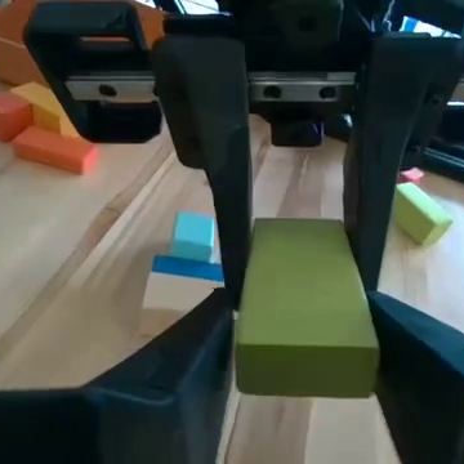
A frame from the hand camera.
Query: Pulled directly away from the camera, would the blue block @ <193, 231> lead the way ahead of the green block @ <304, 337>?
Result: yes
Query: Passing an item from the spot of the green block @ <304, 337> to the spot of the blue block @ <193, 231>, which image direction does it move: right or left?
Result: left
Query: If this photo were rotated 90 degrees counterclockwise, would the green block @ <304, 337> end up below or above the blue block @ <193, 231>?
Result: above
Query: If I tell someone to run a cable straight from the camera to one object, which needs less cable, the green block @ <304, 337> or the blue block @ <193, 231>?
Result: the green block
